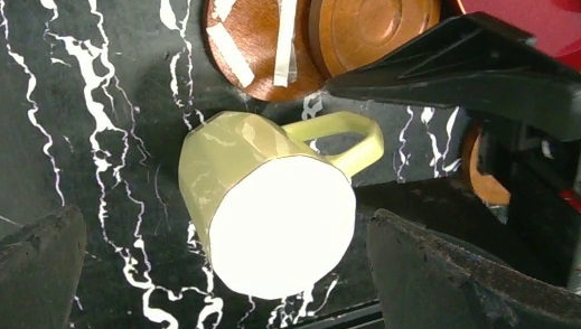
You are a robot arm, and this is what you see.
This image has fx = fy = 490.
**Question:** how far away is the surface at (449, 226) from the camera in this shot
I need it in millimeters. Answer in JSON.
**Answer:** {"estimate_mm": 273}

**Question:** What's the depth of the surface at (131, 95) in this frame (millimeters)? Answer in JSON.
**Answer:** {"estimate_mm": 301}

**Question:** How far back from the lens is the surface at (181, 67) (millimeters)? Answer in JSON.
**Answer:** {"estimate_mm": 308}

**Question:** camera distance: the surface at (446, 221) less than the surface at (146, 165)? Answer in JSON.
**Answer:** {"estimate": true}

**Question:** camera to the surface at (190, 300) distance pls
I need it in millimeters. Answer in JSON.
**Answer:** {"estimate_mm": 386}

**Question:** Work out how far the surface at (415, 52) is from the camera's viewpoint. I need it in millimeters. Answer in JSON.
**Answer:** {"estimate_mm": 264}

